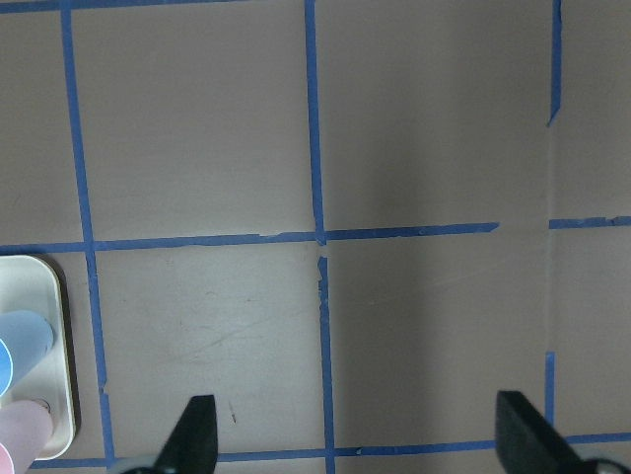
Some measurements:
Could you estimate how far pixel [324, 155] is from the camera? [meters] -> 0.465 metres.
Could you estimate how far pixel [549, 259] is from the camera? [meters] -> 0.479 metres.
Could you estimate how far pixel [389, 140] is from the camera? [meters] -> 0.464 metres.
Could you estimate how far pixel [561, 288] is from the camera? [meters] -> 0.483 metres.
